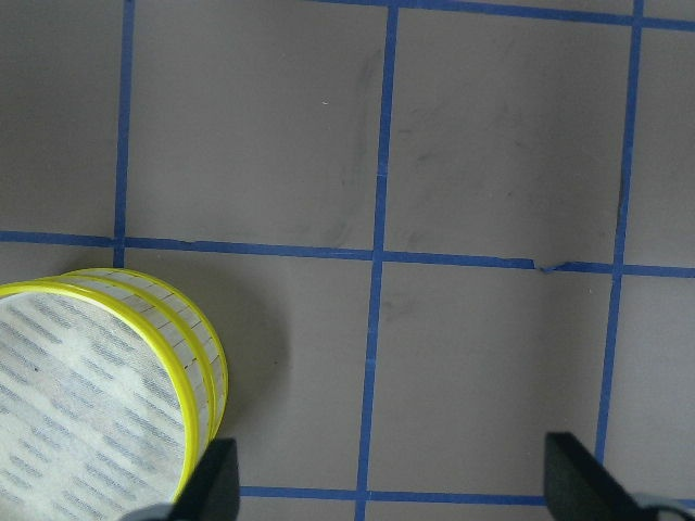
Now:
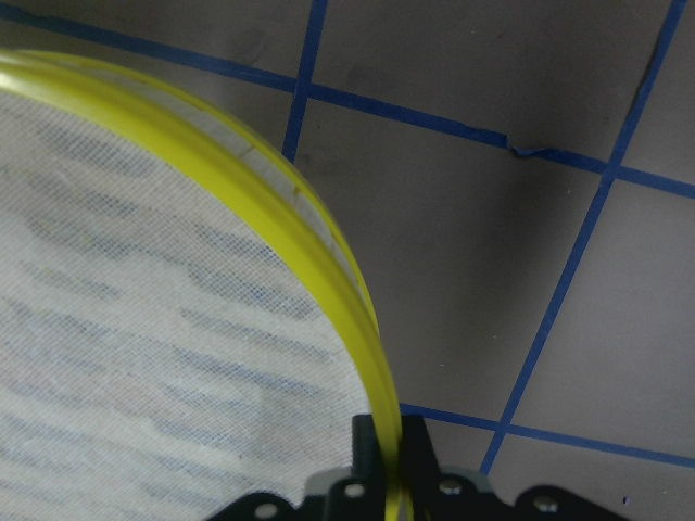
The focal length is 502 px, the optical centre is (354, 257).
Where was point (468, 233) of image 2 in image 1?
[522, 338]
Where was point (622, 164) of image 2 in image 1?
[624, 263]
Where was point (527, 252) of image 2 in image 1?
[572, 343]
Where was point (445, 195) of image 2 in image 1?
[498, 312]
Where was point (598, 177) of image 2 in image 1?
[610, 276]
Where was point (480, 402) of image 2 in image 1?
hidden
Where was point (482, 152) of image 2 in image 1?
[517, 275]
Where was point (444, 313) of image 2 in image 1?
[519, 406]
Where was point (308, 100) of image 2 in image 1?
[384, 263]
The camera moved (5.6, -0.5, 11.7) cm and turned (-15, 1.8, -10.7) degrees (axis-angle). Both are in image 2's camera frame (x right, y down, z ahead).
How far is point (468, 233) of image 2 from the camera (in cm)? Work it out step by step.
Same point in image 1: (522, 338)
Lens distortion: small
With the camera's turn undone = (522, 338) rotated by (15, -1.8, 10.7) degrees = (497, 234)
Shift in x = 497 - 468 = 29 px
Pixels from centre = 497 - 354 = 143 px
Depth = (focal length · move right - pixels from centre · move ahead) / shift = (502 · 5.6 - 143 · 11.7) / 29 = (2811.2 - 1673.1) / 29 = 1138.1 / 29 = 39.2 cm
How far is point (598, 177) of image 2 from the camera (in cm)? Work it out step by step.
Same point in image 1: (610, 276)
Lens distortion: small
With the camera's turn undone = (610, 276) rotated by (15, -1.8, 10.7) degrees = (598, 191)
Shift in y = 191 - 177 = 14 px
Pixels from centre = 191 - 257 = -66 px
Depth = (focal length · move down - pixels from centre · move ahead) / shift = (502 · (-0.5) - (-66) · 11.7) / 14 = (-251 - (-772.2)) / 14 = 521.2 / 14 = 37.2 cm
